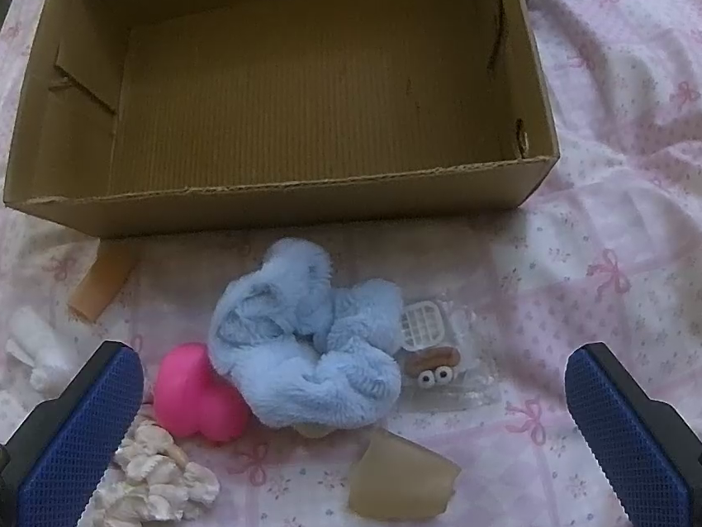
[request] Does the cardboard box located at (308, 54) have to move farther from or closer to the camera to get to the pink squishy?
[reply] closer
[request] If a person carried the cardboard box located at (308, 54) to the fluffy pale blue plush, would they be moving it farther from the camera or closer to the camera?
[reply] closer
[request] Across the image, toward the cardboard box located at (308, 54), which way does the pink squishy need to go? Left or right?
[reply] right
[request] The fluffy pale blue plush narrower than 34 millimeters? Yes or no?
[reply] no
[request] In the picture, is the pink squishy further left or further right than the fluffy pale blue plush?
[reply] left
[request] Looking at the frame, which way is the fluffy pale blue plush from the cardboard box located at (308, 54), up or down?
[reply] down
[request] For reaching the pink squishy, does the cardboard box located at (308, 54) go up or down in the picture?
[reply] down
